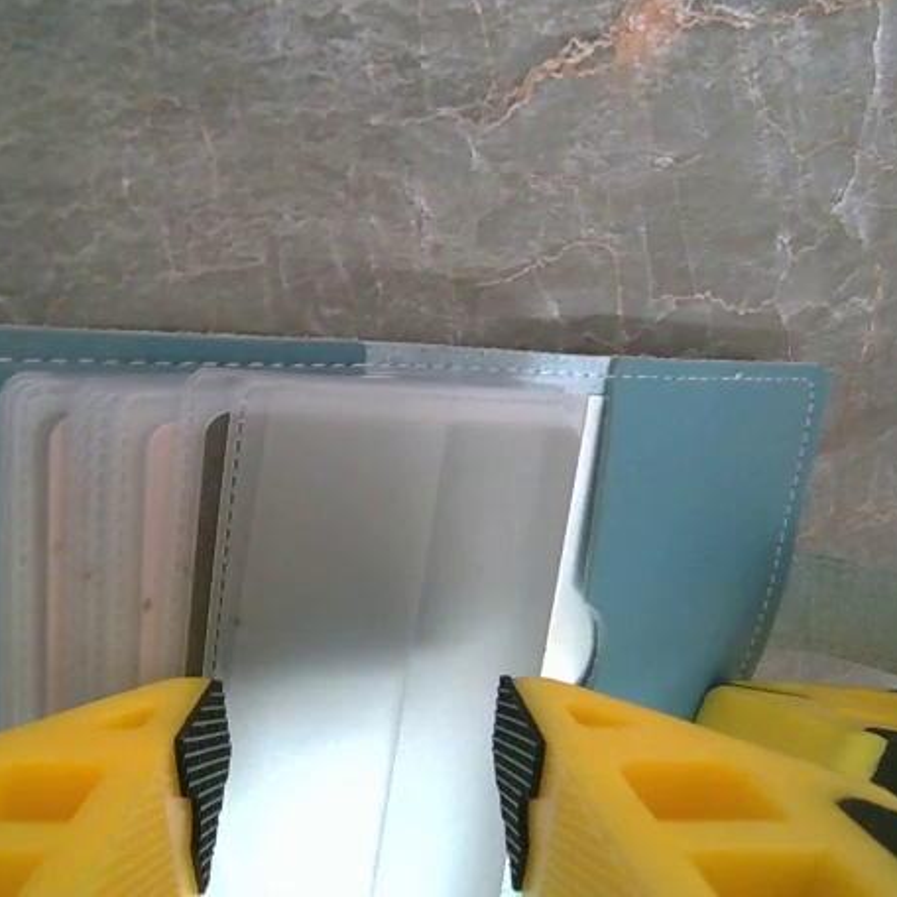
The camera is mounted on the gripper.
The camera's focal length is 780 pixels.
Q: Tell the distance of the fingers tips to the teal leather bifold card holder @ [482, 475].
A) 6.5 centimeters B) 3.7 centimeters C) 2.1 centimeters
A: B
